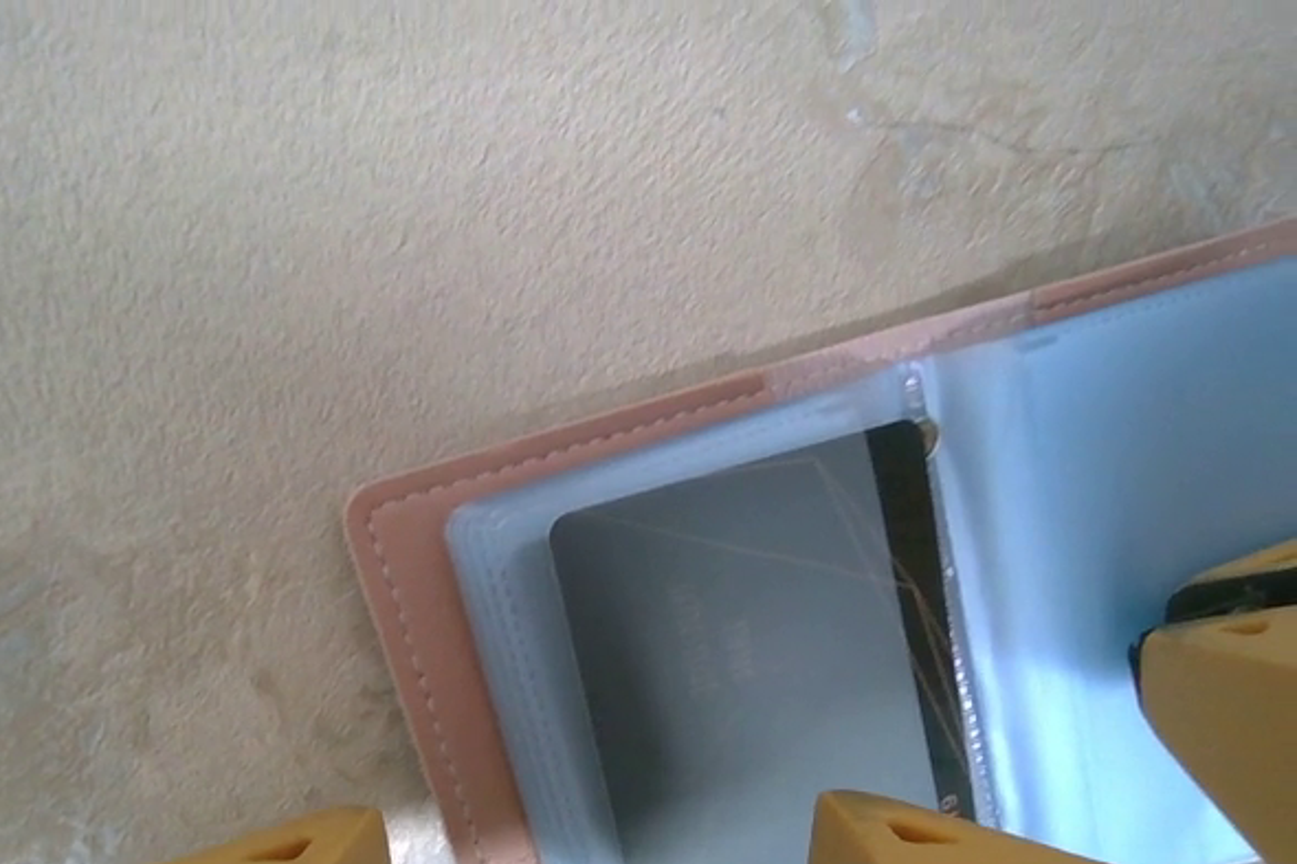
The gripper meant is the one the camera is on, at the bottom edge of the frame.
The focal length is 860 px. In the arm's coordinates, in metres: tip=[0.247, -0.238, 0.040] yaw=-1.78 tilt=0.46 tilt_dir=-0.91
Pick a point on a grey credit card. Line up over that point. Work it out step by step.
Grey credit card: at (748, 726)
Spot straight below the gripper: (537, 756)
Gap right in the picture: about 0.030 m
Gap up in the picture: about 0.002 m
Picture right, in the arm's axes = (cos(yaw), sin(yaw)) = (cos(-1.78), sin(-1.78)) = (-0.208, -0.978)
Picture up, in the arm's axes = (-sin(yaw), cos(yaw)) = (0.978, -0.208)
Move = gap right * picture right + gap up * picture up = 0.030 * (-0.208, -0.978) + 0.002 * (0.978, -0.208) = (-0.004, -0.030) m
New position = tip + move = (0.247, -0.238) + (-0.004, -0.030) = (0.243, -0.268) m
Distance to move = sqrt((-0.004)^2 + (-0.030)^2) = 0.030 m
Lined up already (within 0.02 m)? 0.030 >= 0.02, so no
